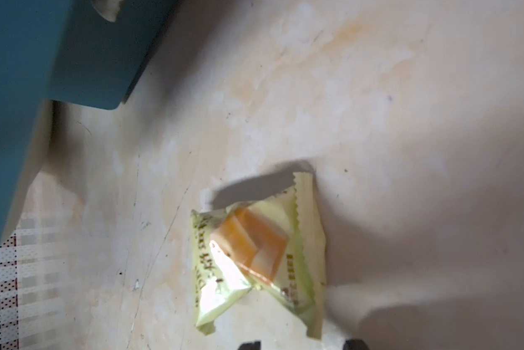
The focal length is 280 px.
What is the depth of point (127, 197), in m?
0.22
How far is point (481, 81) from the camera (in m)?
0.08
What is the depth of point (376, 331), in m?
0.10
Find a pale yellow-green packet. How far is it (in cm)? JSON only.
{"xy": [258, 242], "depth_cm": 9.4}
